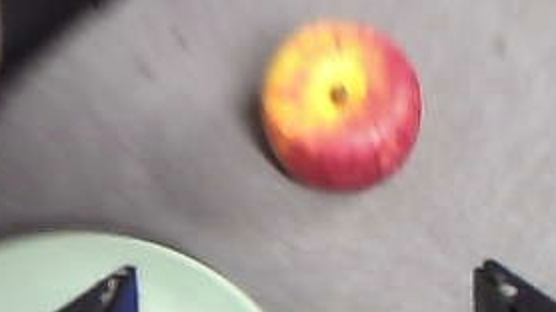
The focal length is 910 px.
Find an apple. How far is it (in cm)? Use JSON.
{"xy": [341, 85], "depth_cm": 38.2}
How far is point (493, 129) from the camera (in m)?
0.450
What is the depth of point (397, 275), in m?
0.413
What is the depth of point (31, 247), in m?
0.381
